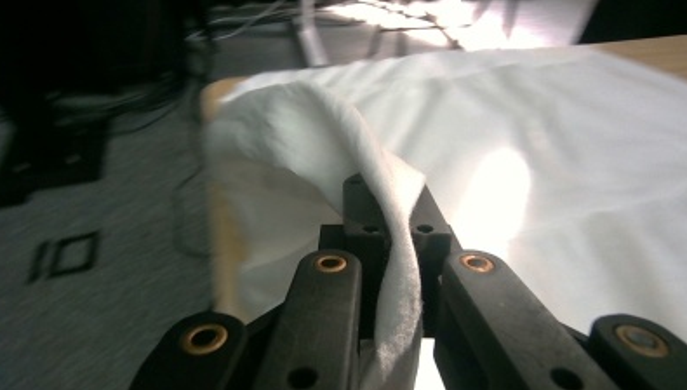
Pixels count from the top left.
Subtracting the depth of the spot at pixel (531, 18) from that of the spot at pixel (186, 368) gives -2.093 m.
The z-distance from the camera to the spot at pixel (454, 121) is 0.427 m.
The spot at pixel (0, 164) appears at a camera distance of 1.153 m.
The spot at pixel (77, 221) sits 1.043 m from the camera.
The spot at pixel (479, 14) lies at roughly 2.026 m from the camera.
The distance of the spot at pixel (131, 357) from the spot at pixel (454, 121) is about 0.823 m.
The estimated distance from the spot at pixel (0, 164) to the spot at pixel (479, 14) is 2.175 m.
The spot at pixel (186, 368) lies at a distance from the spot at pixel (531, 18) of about 2.586 m.
